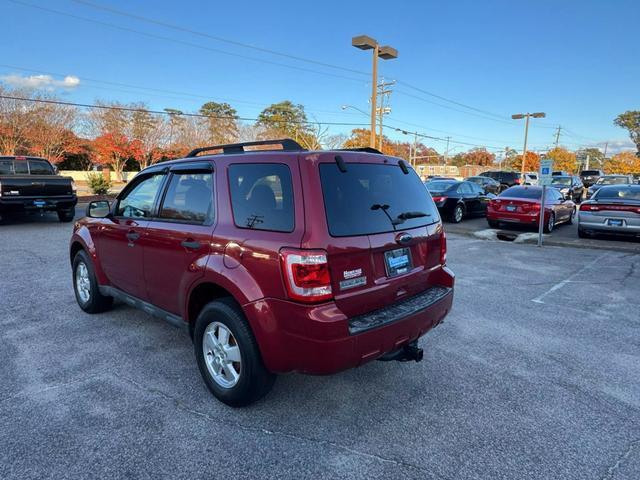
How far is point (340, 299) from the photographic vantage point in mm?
2518

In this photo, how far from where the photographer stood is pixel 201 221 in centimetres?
312

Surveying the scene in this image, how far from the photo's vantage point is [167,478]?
2.25 meters

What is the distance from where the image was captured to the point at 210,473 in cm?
229

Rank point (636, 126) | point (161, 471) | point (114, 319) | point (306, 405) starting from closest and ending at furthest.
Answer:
point (161, 471) < point (306, 405) < point (114, 319) < point (636, 126)

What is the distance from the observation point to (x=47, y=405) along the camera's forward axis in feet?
9.57

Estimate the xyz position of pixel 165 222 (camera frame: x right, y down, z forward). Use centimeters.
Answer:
(-133, -15, 347)

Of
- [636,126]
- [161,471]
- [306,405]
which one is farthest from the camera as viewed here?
[636,126]

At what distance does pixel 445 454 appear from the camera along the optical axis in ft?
8.10

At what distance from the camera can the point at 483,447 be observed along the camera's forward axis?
254 centimetres

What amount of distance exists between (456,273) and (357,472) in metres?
5.38

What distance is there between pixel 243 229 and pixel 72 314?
10.9 feet

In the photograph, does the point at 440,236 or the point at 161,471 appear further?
the point at 440,236

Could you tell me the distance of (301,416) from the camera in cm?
285

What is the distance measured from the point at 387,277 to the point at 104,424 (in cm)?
216

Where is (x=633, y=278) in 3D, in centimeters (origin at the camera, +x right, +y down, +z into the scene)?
(539, 66, 694)

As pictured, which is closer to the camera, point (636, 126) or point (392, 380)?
point (392, 380)

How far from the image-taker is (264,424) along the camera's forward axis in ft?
9.03

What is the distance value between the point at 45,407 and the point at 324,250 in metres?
2.34

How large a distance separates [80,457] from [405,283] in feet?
7.71

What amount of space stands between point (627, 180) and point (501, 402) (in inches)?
910

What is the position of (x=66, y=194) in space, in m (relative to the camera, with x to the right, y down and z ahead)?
(-7.72, -1.39, 12.30)
